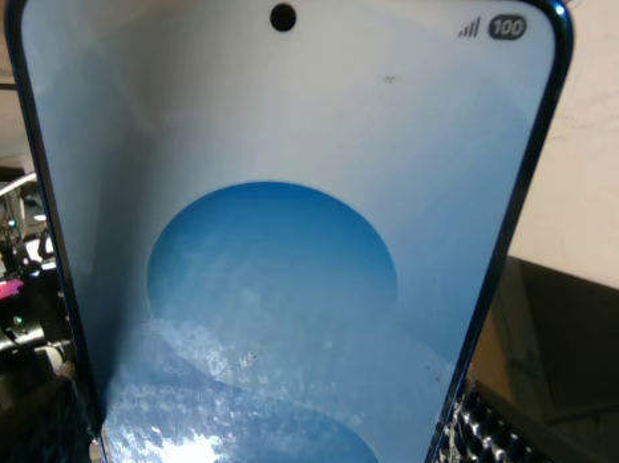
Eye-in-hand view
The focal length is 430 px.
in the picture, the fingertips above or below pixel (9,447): above
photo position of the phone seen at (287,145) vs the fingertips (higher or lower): higher
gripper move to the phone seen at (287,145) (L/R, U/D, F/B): 0.3 cm right, 5.7 cm up and 0.9 cm back
